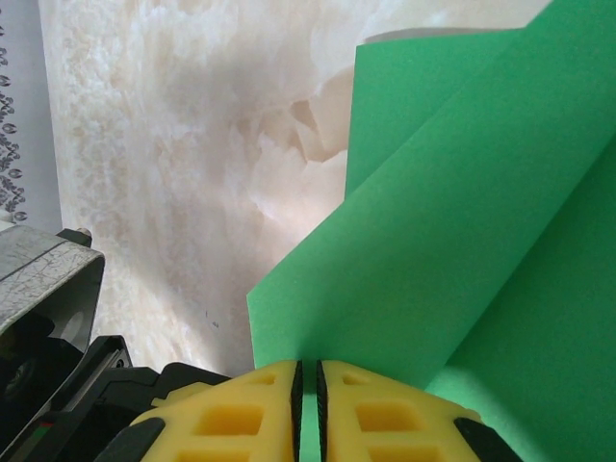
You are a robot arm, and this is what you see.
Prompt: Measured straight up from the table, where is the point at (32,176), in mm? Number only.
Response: 23

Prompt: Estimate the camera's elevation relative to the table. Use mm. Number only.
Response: 88

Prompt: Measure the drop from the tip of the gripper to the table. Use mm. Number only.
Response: 31

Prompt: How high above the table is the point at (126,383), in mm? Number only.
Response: 55

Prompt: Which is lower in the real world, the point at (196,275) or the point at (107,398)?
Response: point at (196,275)

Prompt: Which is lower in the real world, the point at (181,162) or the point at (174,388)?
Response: point at (181,162)

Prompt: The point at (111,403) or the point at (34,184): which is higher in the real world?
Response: point at (111,403)

